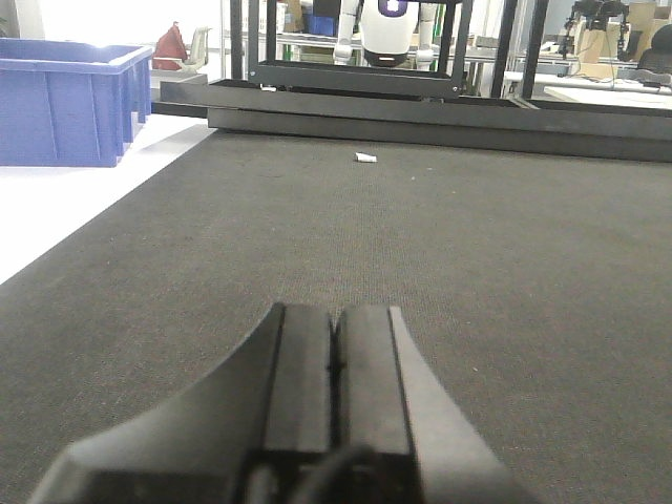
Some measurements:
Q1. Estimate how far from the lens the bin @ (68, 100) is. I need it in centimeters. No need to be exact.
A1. It's about 81 centimeters away.

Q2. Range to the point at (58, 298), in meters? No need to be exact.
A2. I'd say 0.41 meters.

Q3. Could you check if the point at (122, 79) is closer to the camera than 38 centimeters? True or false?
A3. false

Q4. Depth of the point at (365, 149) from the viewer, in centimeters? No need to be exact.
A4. 92 centimeters.

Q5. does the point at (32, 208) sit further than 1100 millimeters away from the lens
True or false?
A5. false

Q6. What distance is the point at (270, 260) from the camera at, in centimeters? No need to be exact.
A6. 48 centimeters or so.

